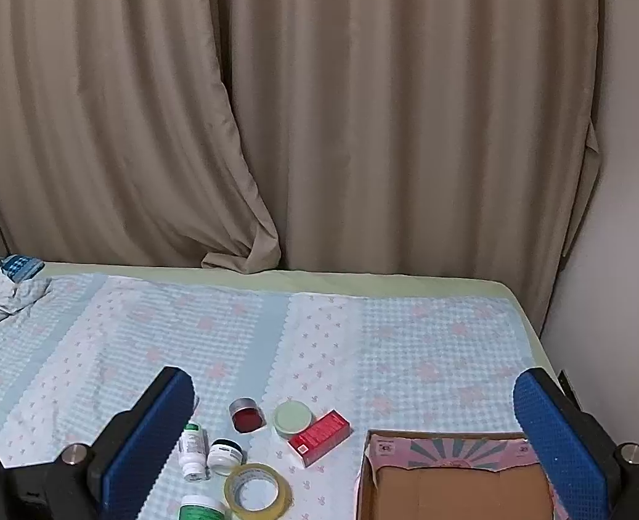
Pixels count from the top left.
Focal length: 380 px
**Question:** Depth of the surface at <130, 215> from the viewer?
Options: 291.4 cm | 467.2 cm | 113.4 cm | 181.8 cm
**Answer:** 113.4 cm

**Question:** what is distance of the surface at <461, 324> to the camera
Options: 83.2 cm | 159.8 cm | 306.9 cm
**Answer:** 83.2 cm

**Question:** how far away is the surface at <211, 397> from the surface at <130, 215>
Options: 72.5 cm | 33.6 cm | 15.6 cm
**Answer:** 72.5 cm

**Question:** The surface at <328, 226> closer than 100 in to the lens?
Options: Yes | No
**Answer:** Yes

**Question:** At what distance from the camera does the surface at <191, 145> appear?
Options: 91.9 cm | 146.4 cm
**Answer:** 91.9 cm

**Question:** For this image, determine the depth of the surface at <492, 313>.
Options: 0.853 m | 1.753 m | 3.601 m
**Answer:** 0.853 m

